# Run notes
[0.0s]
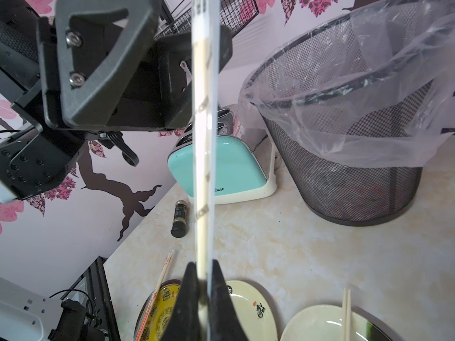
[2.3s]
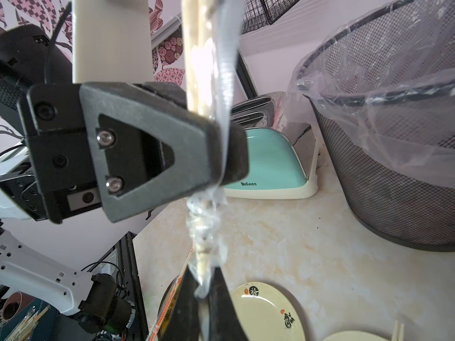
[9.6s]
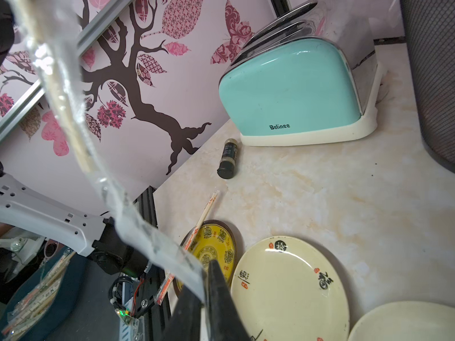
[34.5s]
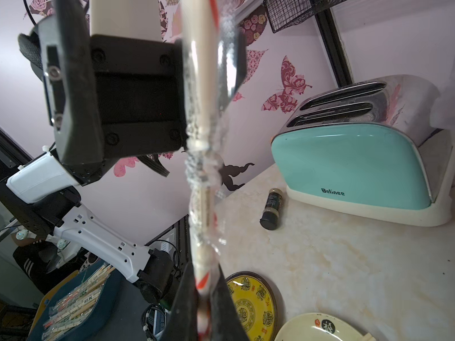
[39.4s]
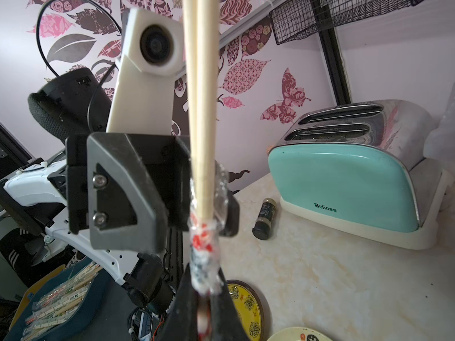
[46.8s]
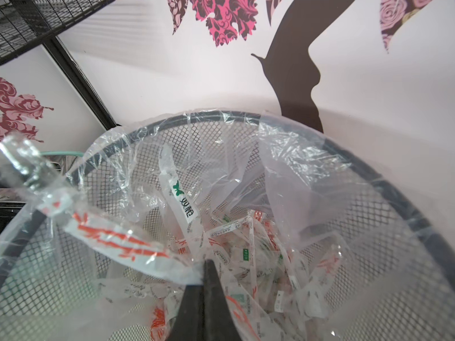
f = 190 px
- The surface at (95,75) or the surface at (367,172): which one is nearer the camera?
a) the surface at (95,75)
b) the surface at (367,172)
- b
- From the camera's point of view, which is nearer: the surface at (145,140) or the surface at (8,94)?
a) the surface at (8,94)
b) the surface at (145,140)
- b
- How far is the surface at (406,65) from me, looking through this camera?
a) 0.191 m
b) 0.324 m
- a
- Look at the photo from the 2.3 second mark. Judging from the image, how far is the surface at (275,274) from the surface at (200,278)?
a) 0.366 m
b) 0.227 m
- a
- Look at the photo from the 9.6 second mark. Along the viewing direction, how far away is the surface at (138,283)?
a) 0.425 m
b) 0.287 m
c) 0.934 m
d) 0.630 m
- a
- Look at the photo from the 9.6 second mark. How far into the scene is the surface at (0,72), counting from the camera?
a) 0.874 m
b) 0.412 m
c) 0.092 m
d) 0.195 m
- b
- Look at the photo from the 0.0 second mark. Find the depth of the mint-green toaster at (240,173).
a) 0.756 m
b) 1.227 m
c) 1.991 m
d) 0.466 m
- d
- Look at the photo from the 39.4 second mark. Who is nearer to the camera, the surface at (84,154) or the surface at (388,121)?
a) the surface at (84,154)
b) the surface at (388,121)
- a
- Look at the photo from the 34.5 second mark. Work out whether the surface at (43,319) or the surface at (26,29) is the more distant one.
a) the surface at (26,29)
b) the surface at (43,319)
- b
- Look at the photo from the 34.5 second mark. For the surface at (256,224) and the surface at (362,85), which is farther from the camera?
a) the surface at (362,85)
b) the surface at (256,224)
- b
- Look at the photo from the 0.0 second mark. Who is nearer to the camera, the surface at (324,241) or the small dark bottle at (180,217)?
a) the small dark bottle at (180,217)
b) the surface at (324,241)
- b
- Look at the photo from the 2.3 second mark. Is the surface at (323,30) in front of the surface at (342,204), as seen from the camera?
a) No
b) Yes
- a
